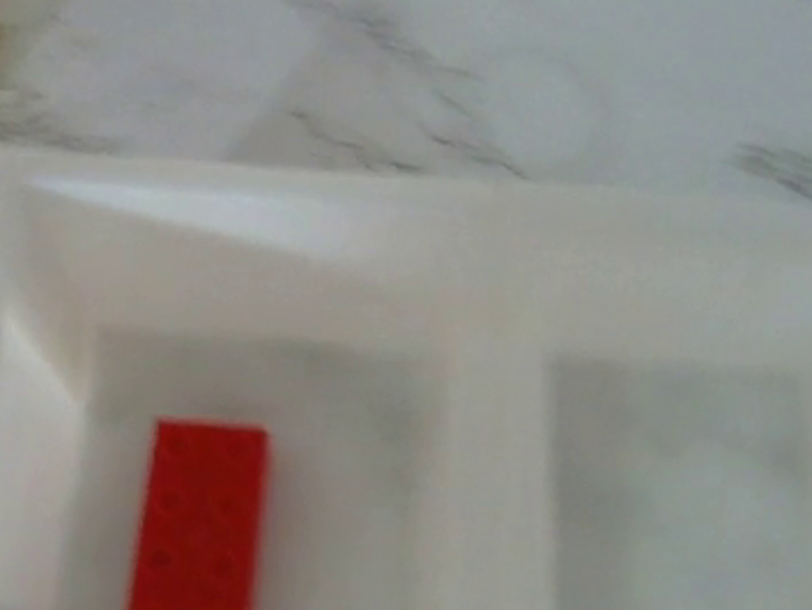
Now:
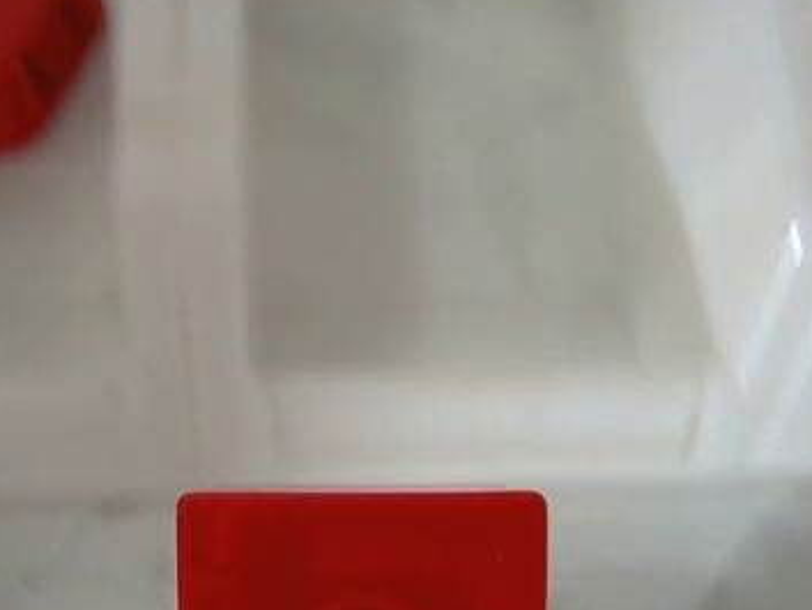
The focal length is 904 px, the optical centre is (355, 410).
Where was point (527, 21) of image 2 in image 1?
[747, 477]
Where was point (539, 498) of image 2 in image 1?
moved
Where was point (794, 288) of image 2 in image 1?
out of view
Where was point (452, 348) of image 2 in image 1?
out of view
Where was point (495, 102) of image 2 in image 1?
[716, 559]
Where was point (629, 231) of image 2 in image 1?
out of view
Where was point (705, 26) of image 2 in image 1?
out of view
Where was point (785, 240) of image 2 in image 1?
out of view
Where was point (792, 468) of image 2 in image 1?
out of view
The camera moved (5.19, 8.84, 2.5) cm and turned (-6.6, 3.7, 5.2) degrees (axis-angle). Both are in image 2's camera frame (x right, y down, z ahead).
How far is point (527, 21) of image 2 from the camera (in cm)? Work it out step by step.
Same point in image 1: (747, 477)
Lens distortion: small
Without the rotation = (747, 477) rotated by (6.6, -3.7, -5.2) degrees = (679, 340)
Shift in y = 340 − 21 = 319 px
Pixels from centre = 340 − 410 = -70 px
Depth = (focal length × move down − pixels from centre × move ahead) / shift = (904 × 8.84 − (-70) × 2.5) / 319 = (7991.36 − (-175)) / 319 = 8166.36 / 319 = 25.6 cm
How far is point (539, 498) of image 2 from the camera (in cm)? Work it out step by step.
Same point in image 1: it moved, so can't triangulate
Estimated depth ≈ 7.8 cm
